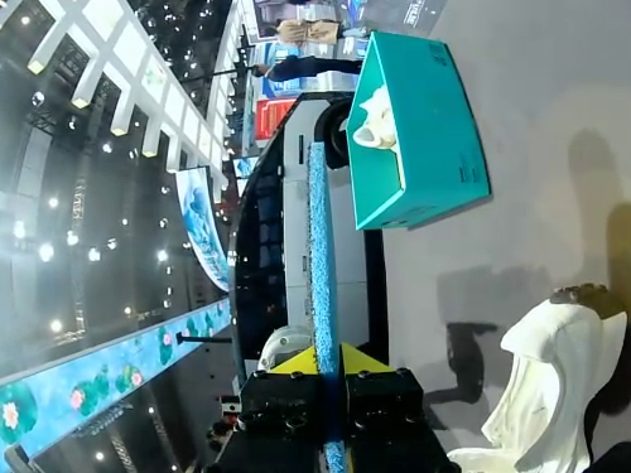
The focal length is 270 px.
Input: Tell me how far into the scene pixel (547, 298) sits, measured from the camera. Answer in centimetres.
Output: 21.3
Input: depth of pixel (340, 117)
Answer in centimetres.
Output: 273.5
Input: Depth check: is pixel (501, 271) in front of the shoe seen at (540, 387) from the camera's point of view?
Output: Nope.
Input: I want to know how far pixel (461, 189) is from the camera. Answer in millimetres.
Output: 320
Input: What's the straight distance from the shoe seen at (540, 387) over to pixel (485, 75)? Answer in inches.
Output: 15.7
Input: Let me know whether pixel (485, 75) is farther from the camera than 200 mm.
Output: Yep.
